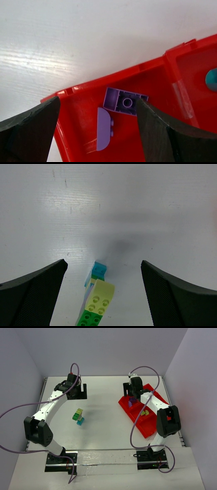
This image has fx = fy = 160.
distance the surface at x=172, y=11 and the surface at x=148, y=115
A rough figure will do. 22 cm
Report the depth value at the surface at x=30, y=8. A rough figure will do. 26 cm
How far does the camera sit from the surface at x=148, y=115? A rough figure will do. 11 cm
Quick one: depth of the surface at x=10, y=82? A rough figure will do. 26 cm
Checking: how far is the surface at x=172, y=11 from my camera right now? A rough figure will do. 27 cm
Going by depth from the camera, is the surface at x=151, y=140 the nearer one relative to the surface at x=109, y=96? yes
